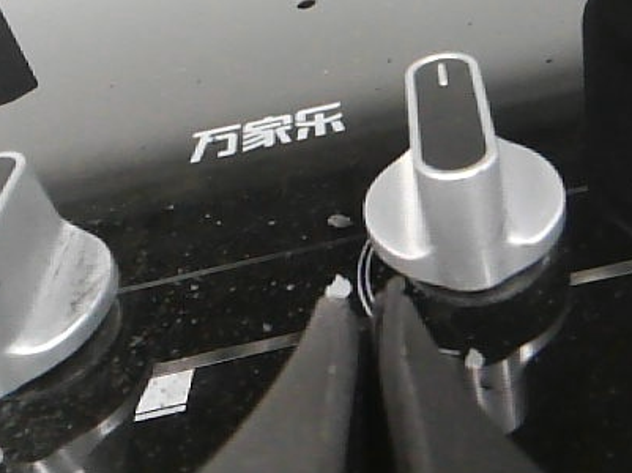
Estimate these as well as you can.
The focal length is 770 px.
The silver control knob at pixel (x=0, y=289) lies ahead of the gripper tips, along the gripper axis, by 0.04 m.
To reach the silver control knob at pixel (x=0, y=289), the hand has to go left.
